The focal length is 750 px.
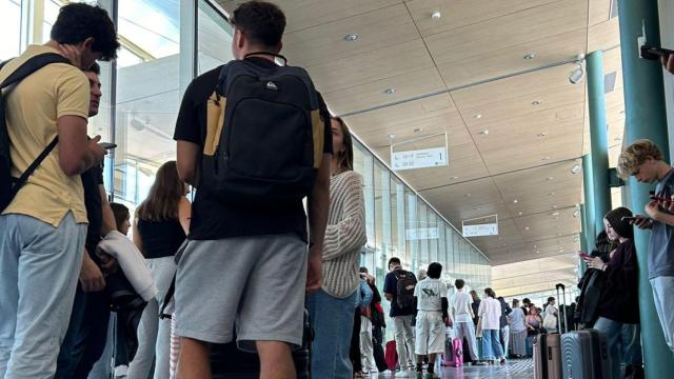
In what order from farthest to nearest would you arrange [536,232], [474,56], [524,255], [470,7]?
[524,255], [536,232], [474,56], [470,7]

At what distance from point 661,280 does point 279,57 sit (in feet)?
8.81

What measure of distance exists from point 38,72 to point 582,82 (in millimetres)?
13140

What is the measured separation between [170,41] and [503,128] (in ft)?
30.7

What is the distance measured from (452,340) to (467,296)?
0.87m

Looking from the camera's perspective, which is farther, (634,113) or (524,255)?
(524,255)

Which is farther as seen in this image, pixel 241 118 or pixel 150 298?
pixel 150 298

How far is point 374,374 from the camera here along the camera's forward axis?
38.8 feet

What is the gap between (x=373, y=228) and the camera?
1680 centimetres

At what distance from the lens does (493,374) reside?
947 cm

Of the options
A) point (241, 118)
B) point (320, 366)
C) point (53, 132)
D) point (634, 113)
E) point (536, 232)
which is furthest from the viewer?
point (536, 232)

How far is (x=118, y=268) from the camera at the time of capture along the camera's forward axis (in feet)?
8.54

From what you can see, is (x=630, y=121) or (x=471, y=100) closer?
(x=630, y=121)

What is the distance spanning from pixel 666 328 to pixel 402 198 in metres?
16.0

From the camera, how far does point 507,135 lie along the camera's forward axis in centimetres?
1659

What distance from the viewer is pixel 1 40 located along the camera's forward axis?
5.00 meters

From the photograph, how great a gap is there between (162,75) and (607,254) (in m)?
5.05

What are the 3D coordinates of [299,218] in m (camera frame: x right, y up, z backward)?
(-0.10, -0.08, -1.96)

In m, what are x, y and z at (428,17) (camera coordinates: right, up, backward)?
(1.18, 2.23, -9.66)

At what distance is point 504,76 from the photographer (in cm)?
1273

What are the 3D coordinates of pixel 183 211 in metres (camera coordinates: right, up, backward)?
(-0.77, -0.11, -3.77)

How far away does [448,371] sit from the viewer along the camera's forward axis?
1123 centimetres

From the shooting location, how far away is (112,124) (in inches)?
264
